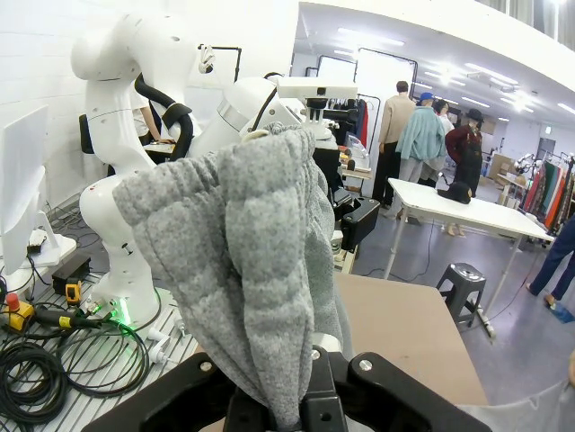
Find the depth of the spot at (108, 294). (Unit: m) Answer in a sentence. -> In camera coordinates, the spot at (108, 294) has a depth of 0.739 meters.
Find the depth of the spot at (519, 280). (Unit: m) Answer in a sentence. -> In camera coordinates, the spot at (519, 280) has a depth of 2.919 meters.
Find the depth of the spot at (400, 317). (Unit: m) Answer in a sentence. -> In camera coordinates, the spot at (400, 317) has a depth of 0.750 meters.
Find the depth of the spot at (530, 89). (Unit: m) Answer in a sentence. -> In camera coordinates, the spot at (530, 89) has a depth of 4.051 meters.
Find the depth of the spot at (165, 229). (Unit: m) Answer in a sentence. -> In camera coordinates, the spot at (165, 229) has a depth of 0.068 meters.
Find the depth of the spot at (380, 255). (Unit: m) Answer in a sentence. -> In camera coordinates, the spot at (380, 255) has a depth of 3.081 meters.
